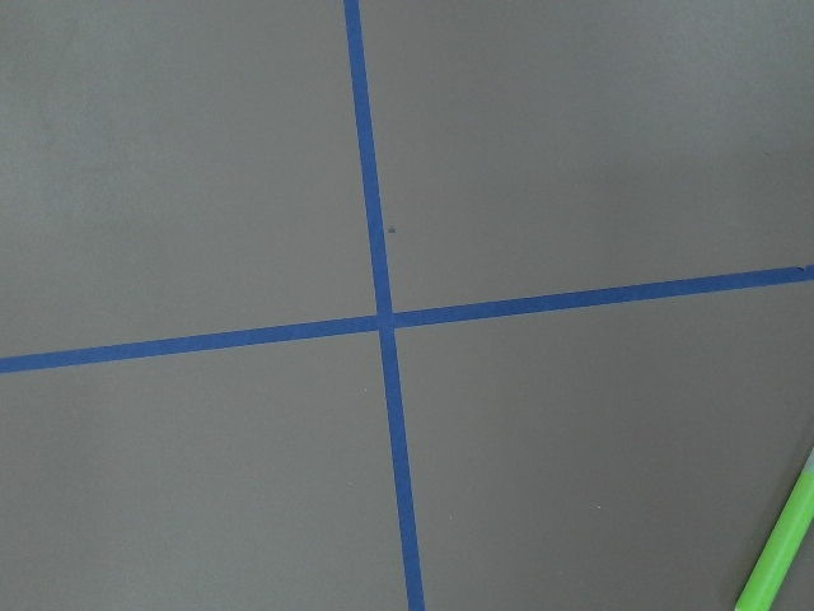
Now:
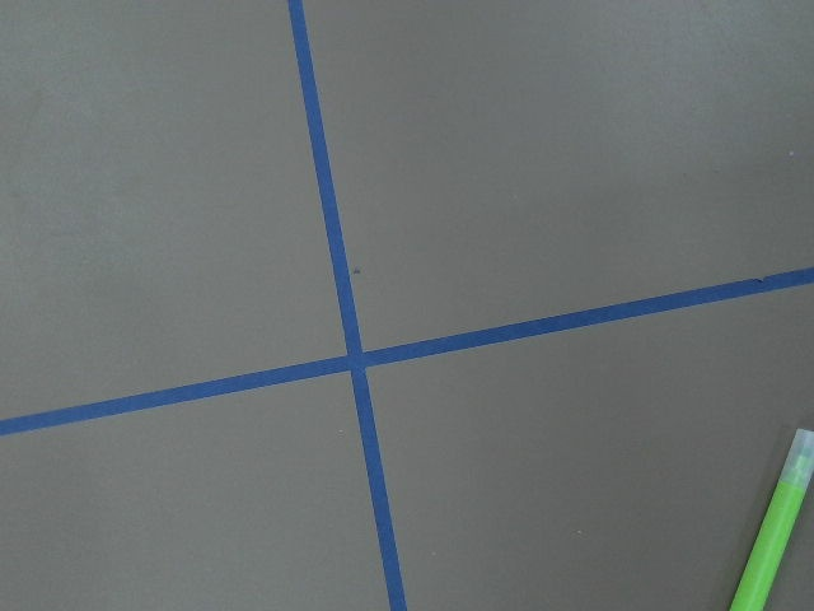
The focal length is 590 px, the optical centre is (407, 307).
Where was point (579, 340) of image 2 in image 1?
[614, 316]
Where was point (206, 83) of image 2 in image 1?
[248, 23]
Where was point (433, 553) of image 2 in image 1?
[450, 517]
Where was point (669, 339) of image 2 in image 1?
[705, 321]
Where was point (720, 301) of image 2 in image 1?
[760, 286]
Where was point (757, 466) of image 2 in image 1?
[782, 455]
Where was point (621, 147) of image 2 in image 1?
[673, 121]
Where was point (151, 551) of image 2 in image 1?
[169, 496]
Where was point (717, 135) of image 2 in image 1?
[773, 116]
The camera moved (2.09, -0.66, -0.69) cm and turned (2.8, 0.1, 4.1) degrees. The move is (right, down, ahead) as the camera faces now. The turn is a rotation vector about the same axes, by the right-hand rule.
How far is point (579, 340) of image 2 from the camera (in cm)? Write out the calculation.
In image 1: (614, 316)
Lens distortion: small
Without the rotation = (614, 316) rotated by (-2.8, -0.1, -4.1) degrees = (614, 330)
Disparity in x = 614 - 579 = 35 px
Pixels from centre = 614 - 407 = 207 px
Depth = (focal length * move right - pixels from centre * move ahead) / disparity = (590 * 2.09 - 207 * (-0.69)) / 35 = (1233.1 - (-142.83)) / 35 = 1375.93 / 35 = 39.3 cm
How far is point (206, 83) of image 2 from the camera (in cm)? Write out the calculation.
In image 1: (248, 23)
Lens distortion: small
Without the rotation = (248, 23) rotated by (-2.8, -0.1, -4.1) degrees = (232, 69)
Disparity in x = 232 - 206 = 26 px
Pixels from centre = 232 - 407 = -175 px
Depth = (focal length * move right - pixels from centre * move ahead) / disparity = (590 * 2.09 - (-175) * (-0.69)) / 26 = (1233.1 - 120.75) / 26 = 1112.35 / 26 = 42.8 cm
